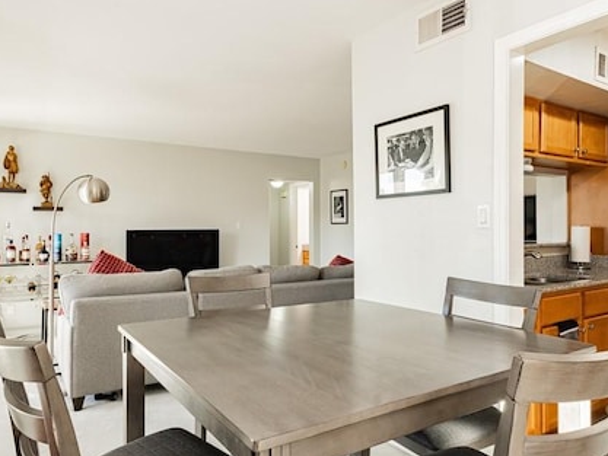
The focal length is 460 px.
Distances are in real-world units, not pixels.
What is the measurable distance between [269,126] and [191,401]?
4.78m

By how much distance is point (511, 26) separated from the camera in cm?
216

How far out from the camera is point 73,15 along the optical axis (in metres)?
2.66

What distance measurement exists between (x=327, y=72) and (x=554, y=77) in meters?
1.63

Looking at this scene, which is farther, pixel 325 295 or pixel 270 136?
pixel 270 136

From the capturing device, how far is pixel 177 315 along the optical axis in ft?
10.6

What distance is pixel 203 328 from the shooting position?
1.58 metres

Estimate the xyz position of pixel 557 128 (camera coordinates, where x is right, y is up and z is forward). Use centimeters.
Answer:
(171, 66, 315)

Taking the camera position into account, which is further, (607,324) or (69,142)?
(69,142)

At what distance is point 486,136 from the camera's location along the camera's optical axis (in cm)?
225

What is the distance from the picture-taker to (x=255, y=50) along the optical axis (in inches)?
126

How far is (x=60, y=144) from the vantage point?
5695 mm

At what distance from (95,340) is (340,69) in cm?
262

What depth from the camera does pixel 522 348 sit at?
4.13 feet

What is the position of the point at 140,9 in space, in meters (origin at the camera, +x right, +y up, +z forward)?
(-0.89, 1.18, 2.60)

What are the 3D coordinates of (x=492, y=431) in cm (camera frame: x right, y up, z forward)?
(61, -67, 145)

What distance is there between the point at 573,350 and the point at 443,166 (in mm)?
1379

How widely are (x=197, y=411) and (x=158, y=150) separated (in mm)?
5845

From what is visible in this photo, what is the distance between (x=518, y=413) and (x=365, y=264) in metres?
2.26

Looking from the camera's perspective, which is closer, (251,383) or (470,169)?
(251,383)

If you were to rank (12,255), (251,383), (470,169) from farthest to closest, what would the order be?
(12,255), (470,169), (251,383)

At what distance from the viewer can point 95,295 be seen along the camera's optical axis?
3.09 meters

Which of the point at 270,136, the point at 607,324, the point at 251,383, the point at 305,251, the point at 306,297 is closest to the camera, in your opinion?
the point at 251,383
